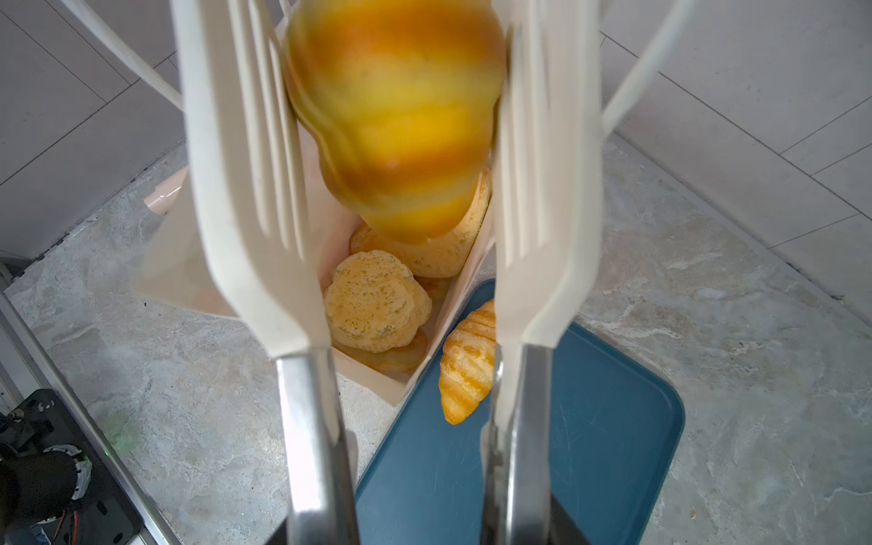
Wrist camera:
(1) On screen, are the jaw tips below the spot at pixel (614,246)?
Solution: yes
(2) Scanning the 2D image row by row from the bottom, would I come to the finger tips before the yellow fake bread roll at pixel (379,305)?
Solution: yes
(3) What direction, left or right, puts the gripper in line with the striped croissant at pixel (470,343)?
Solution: right
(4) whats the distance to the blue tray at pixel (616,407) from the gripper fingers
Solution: approximately 34.6 cm
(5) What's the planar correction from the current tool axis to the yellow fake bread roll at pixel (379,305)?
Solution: 3.0 cm to the left, 3.0 cm down
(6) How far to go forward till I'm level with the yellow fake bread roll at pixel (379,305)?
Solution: approximately 15.3 cm
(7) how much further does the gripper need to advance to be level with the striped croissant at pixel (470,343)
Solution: approximately 20.2 cm
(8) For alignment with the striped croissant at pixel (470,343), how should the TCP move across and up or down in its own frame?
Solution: 5.6 cm to the right, 10.1 cm down
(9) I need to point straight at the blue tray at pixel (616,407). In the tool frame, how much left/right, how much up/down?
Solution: 22.6 cm to the right, 17.7 cm down
